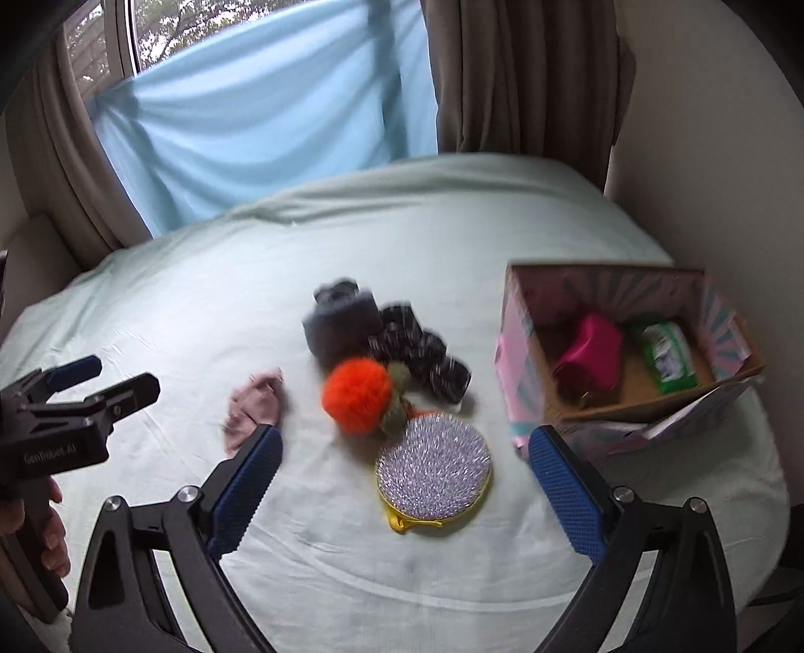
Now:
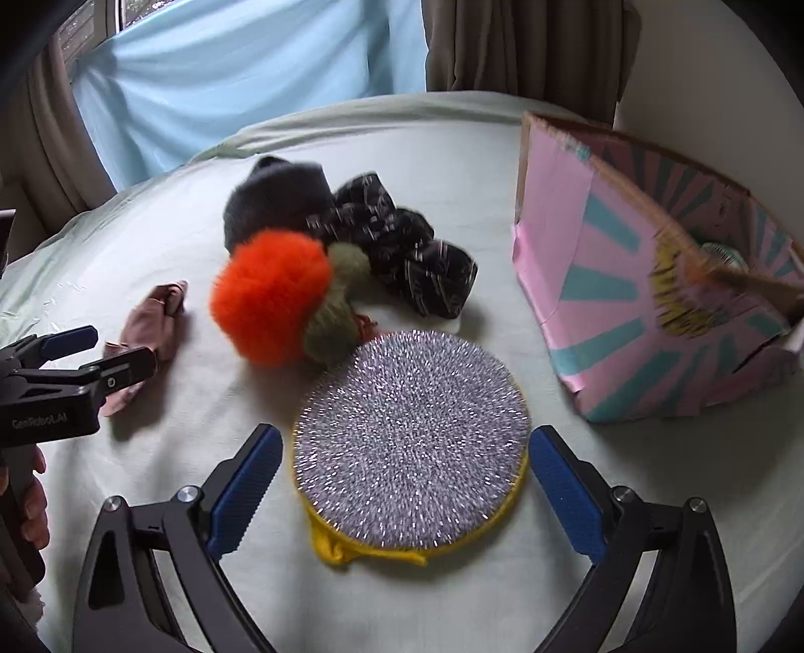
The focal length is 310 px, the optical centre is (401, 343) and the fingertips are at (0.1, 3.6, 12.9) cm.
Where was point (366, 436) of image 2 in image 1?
[414, 470]
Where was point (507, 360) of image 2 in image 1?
[484, 429]
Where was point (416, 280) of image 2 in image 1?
[436, 383]
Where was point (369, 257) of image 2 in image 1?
[409, 369]
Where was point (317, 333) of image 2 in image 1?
[387, 420]
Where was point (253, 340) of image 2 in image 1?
[352, 425]
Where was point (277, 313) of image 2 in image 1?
[368, 413]
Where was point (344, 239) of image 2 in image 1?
[394, 358]
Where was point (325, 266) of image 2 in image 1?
[389, 382]
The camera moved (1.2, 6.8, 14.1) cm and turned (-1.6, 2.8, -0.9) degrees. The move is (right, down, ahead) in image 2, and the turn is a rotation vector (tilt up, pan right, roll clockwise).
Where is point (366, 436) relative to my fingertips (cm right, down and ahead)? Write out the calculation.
Match in image 1: (414, 470)
Lens distortion: too large to triangulate
Estimated depth ≈ 12.5 cm
Right of the camera ≈ -1.5 cm
Down from the camera ≈ 3.9 cm
Offset = (right, down, depth) - fingertips = (-1.5, 3.9, 12.5) - (0.1, 3.6, 12.9) = (-1.6, 0.3, -0.4) cm
Is that point where the fingertips would close? yes
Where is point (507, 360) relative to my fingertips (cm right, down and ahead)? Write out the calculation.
Match in image 1: (484, 429)
Lens distortion: too large to triangulate
Estimated depth ≈ 15.7 cm
Right of the camera ≈ 5.6 cm
Down from the camera ≈ 0.9 cm
Offset = (right, down, depth) - fingertips = (5.6, 0.9, 15.7) - (0.1, 3.6, 12.9) = (5.5, -2.7, 2.8) cm
Is that point where the fingertips would close? no
